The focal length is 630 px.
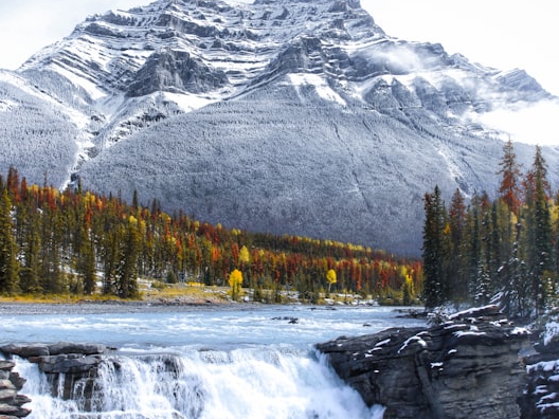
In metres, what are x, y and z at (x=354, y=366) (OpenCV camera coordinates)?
(3.67, 7.73, 30.94)

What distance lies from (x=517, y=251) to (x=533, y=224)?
178 inches

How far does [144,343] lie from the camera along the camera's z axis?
4136 centimetres

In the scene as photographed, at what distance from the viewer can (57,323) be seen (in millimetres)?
54119

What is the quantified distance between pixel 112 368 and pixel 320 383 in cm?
1009

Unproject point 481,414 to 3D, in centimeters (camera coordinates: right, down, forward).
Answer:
(911, 927, 2839)

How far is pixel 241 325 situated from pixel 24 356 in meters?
38.4

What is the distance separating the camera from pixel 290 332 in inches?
2177

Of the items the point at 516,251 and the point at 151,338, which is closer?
the point at 151,338

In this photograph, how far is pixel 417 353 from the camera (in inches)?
1168

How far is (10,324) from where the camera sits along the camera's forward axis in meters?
50.3

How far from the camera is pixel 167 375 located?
27.4 meters

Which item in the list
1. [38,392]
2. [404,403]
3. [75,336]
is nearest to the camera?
[38,392]

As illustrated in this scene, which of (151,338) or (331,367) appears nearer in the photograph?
(331,367)

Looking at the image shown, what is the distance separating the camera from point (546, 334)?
3398 centimetres

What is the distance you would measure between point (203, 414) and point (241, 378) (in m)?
2.98

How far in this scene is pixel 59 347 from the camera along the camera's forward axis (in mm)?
26649

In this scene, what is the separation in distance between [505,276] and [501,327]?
140ft

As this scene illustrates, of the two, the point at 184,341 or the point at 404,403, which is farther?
the point at 184,341

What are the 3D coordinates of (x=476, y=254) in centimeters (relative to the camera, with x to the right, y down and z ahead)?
(2485, 571, 7945)

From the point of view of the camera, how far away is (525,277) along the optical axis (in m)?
60.2

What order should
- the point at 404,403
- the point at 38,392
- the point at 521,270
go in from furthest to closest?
the point at 521,270 > the point at 404,403 > the point at 38,392

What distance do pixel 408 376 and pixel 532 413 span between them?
638 centimetres
